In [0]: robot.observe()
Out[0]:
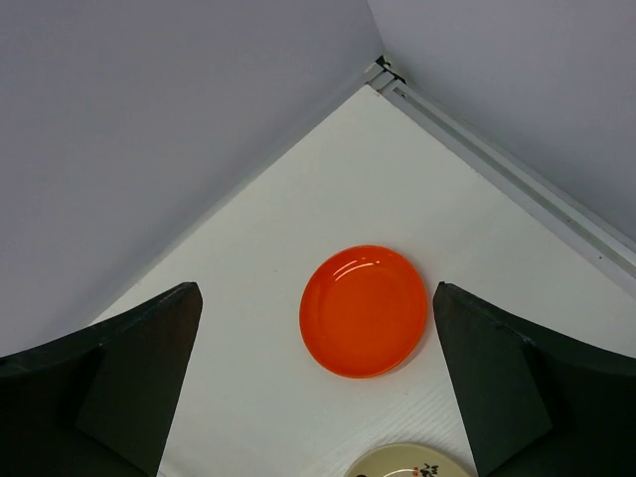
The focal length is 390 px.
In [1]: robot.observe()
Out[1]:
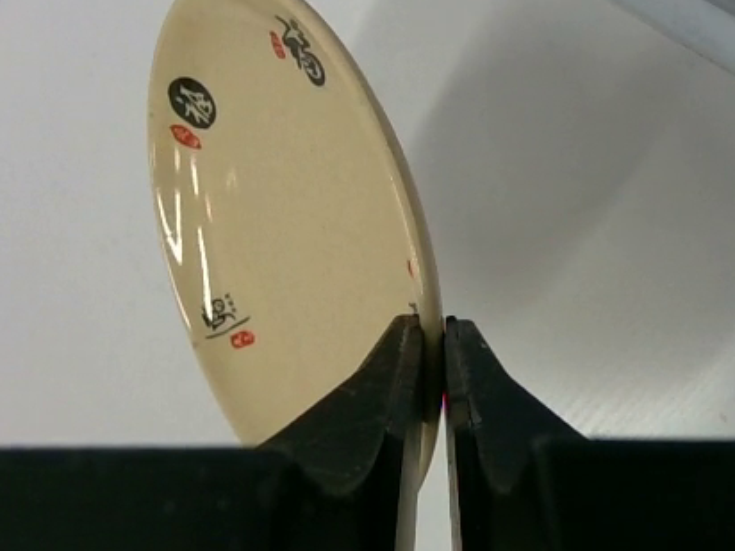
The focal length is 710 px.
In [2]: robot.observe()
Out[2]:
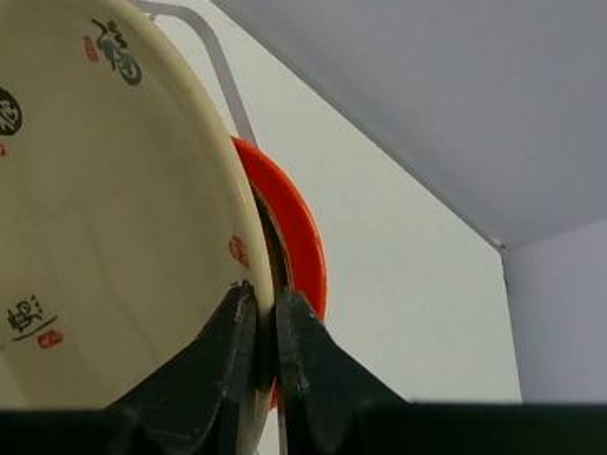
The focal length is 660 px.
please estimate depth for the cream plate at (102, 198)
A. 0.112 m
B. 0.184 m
B
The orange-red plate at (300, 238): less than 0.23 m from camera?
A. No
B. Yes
A
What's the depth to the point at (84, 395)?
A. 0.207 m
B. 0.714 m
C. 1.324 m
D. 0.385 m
A
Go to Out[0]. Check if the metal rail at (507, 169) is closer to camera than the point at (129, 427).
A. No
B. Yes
A
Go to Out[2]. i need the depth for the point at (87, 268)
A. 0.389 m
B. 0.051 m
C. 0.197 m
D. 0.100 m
C
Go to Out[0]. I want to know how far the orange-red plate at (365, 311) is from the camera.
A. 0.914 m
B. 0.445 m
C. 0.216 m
B
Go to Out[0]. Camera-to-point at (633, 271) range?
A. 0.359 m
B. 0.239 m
A
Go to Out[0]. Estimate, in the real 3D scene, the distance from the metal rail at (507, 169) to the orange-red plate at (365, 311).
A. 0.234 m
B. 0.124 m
A
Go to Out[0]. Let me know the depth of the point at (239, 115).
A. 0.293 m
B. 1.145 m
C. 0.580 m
C
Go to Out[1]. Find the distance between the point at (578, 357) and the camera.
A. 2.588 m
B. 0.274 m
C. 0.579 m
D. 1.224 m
B
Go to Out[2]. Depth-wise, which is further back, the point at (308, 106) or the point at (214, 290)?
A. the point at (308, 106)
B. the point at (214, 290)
A
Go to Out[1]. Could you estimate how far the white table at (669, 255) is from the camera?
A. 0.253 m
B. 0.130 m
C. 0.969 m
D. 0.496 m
A
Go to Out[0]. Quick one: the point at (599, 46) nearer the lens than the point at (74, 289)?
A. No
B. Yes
B
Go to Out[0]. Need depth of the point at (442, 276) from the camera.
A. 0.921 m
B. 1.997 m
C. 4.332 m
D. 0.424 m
D
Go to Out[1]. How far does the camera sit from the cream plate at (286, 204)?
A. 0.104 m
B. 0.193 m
B
